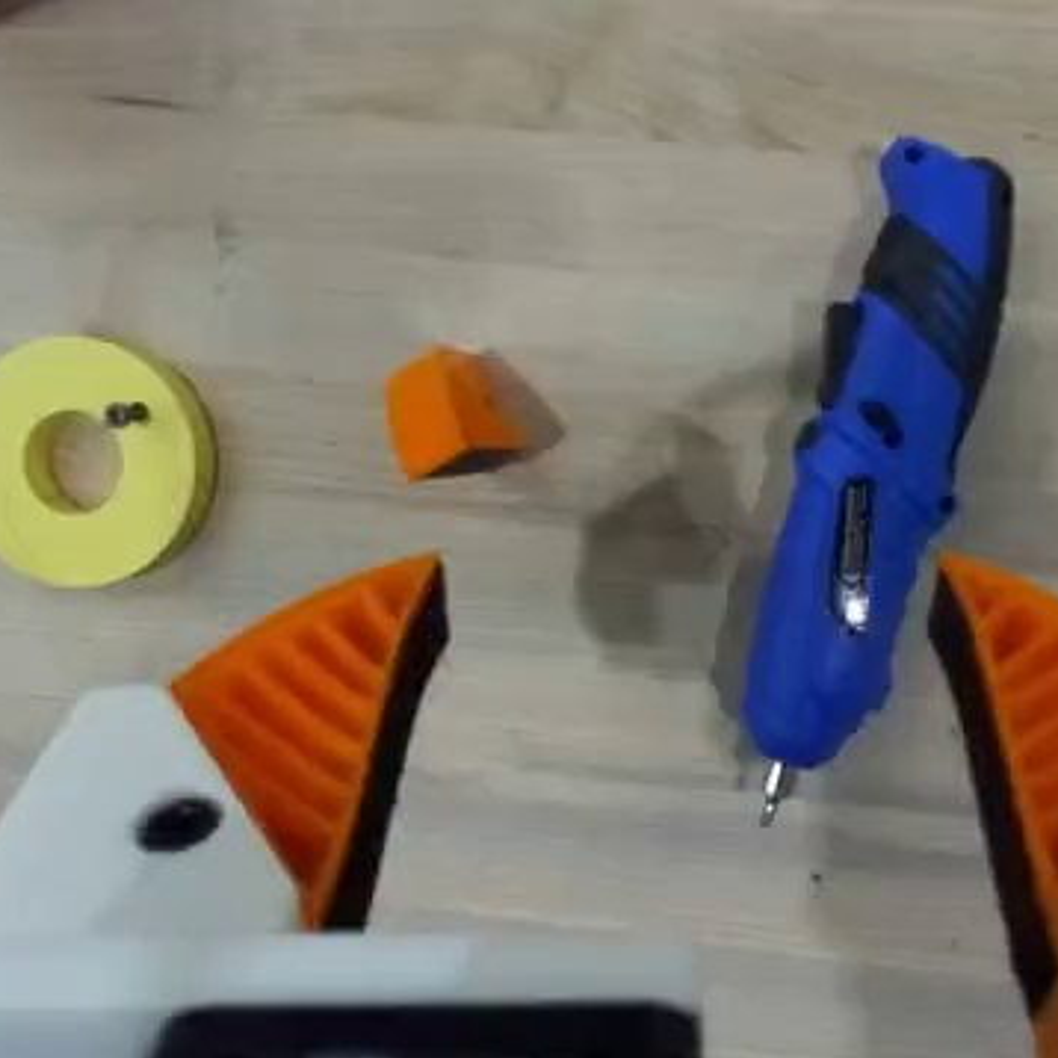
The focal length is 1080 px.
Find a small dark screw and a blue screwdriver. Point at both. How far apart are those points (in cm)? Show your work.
Small dark screw: at (128, 412), depth ≈ 37.3 cm
Blue screwdriver: at (911, 344), depth ≈ 34.2 cm
Gap in the image plane ≈ 26.3 cm
Depth gap = 37.3 - 34.2 = 3.1 cm
Distance = √(gap in the image plane² + depth gap²) = √(26.3² + 3.1²) = 26.5 cm
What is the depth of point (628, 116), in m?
0.38
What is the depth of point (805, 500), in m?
0.35
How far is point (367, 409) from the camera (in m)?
0.39
